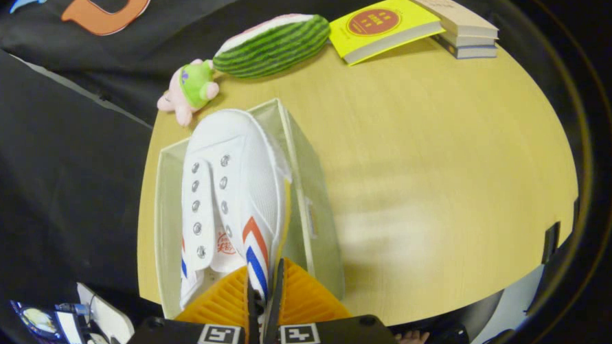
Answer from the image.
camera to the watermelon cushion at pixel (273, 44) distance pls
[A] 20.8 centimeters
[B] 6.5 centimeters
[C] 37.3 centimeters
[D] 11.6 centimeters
C

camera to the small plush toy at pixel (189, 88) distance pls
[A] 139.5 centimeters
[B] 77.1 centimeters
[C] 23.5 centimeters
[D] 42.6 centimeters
D

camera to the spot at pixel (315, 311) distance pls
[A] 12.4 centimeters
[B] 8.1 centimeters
B

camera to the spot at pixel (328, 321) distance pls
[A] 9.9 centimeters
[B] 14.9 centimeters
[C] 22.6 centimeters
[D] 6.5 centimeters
D

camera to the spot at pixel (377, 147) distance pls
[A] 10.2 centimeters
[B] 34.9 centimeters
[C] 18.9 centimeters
B

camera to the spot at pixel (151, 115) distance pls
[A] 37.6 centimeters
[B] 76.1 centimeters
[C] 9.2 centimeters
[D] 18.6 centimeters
B

